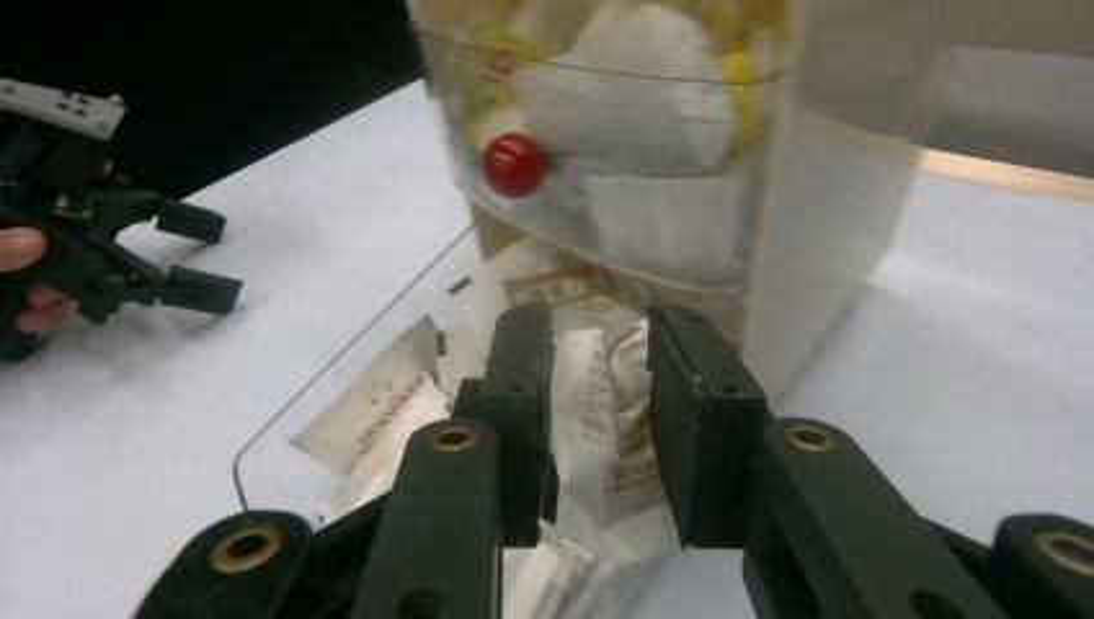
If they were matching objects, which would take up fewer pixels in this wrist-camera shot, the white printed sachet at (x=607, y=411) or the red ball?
The red ball.
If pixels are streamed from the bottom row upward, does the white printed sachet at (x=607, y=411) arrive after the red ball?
No.
